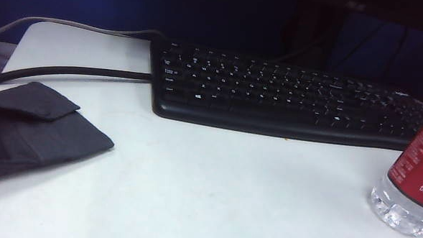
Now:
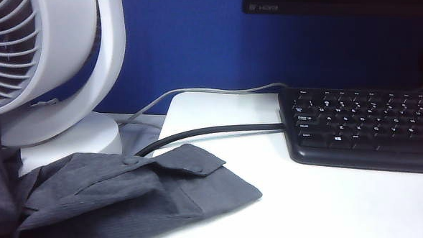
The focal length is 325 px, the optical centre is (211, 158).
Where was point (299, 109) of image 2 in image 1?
[167, 62]
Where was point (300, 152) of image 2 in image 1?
[162, 106]
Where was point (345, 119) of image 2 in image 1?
[208, 78]
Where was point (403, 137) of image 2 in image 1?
[253, 102]
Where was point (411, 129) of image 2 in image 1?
[261, 95]
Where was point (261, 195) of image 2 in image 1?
[112, 145]
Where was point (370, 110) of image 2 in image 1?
[231, 73]
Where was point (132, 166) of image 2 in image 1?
out of view
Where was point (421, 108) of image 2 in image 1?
[274, 77]
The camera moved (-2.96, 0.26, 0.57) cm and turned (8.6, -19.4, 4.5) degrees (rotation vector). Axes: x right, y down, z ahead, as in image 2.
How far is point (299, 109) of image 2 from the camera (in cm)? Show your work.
In image 1: (167, 62)
Lens distortion: small
With the camera's turn undone = (167, 62) rotated by (-8.6, 19.4, -4.5) degrees = (273, 112)
Shift in x = 273 - 299 = -26 px
Pixels from centre = 273 - 211 = 62 px
Depth = (focal length · move right - pixels from centre · move ahead) / shift = (325 · (-2.96) - 62 · 0.57) / (-26) = (-962 - 35.34) / (-26) = -997.34 / (-26) = 38.4 cm
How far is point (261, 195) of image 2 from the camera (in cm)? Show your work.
In image 1: (112, 145)
Lens distortion: small
With the camera's turn undone = (112, 145) rotated by (-8.6, 19.4, -4.5) degrees = (226, 197)
Shift in x = 226 - 261 = -35 px
Pixels from centre = 226 - 211 = 15 px
Depth = (focal length · move right - pixels from centre · move ahead) / shift = (325 · (-2.96) - 15 · 0.57) / (-35) = (-962 - 8.55) / (-35) = -970.55 / (-35) = 27.7 cm
